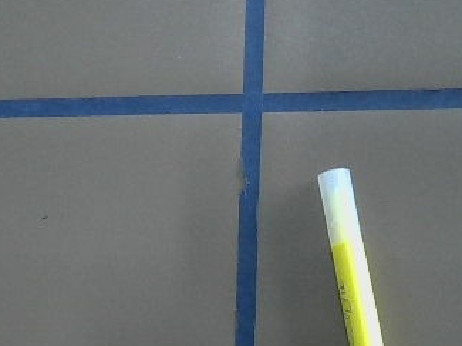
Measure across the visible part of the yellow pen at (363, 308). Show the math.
Physical span ≈ 1.6 cm
Endpoints: (343, 313), (376, 306)
Span in the image = √((376 − 343)² + (313 − 306)²) = 34 px
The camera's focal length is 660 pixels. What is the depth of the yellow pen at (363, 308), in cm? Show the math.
Depth = focal length × physical span / span in the image = 660 × 1.6 / 34 = 31.1 cm
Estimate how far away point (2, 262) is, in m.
0.352
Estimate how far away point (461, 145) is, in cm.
32.1
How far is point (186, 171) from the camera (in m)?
0.341
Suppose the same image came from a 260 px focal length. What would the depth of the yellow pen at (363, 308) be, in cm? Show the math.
Depth = focal length × physical span / span in the image = 260 × 1.6 / 34 = 12.2 cm
